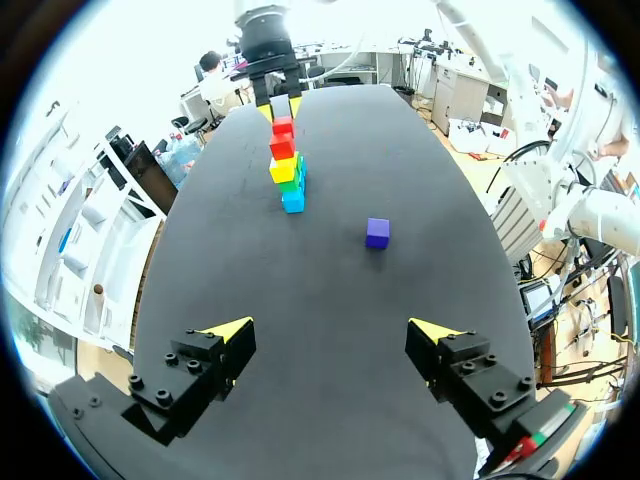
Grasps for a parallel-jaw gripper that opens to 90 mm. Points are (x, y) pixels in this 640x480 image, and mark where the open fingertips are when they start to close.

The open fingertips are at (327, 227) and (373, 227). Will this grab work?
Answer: No

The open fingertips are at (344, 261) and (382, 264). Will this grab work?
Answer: No

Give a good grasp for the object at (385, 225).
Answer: [[359, 235], [394, 238]]

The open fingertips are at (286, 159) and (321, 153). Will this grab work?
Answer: No

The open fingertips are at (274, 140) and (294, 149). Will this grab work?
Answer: No

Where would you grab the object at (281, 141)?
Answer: [[268, 148], [300, 141]]

